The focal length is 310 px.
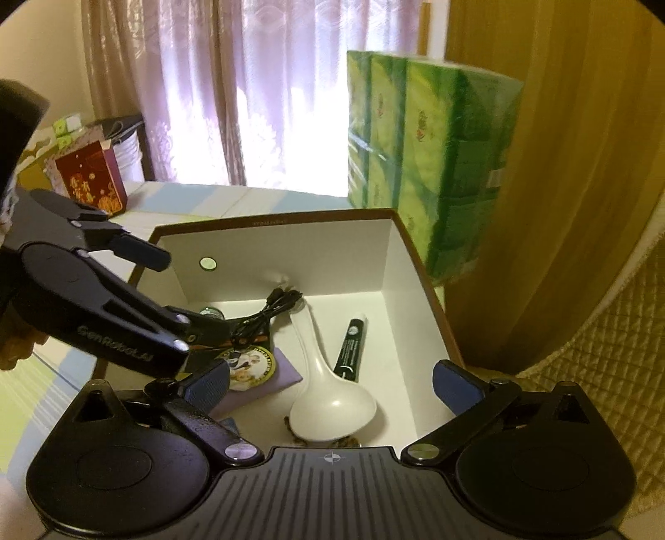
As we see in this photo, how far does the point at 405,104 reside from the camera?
282mm

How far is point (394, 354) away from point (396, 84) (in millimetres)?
293

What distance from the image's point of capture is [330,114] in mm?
1192

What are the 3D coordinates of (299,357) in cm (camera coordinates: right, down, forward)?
(-3.3, 7.3, 31.1)

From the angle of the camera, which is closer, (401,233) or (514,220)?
(401,233)

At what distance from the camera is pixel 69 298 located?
8.2cm

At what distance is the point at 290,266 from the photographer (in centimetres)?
33.2

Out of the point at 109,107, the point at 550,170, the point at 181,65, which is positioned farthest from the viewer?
the point at 109,107

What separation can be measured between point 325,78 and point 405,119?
1045 millimetres

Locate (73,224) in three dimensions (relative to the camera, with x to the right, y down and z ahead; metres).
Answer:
(-0.147, -0.035, 0.129)

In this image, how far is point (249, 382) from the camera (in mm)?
261

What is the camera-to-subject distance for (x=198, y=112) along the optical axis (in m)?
1.225

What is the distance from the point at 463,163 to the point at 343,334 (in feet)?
0.706

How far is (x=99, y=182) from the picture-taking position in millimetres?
442

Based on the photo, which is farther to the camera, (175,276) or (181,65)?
(181,65)

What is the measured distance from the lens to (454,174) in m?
0.269

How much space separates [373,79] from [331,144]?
105.1cm

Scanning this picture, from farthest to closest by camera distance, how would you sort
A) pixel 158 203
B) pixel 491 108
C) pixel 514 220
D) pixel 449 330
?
pixel 158 203, pixel 514 220, pixel 491 108, pixel 449 330

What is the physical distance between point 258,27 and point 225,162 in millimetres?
697

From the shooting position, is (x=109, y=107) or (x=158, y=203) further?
(x=109, y=107)

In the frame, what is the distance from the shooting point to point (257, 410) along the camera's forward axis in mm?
267

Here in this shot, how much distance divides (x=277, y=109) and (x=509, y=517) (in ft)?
4.887

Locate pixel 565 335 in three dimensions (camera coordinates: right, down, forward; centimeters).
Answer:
(59.6, 12.5, 62.1)
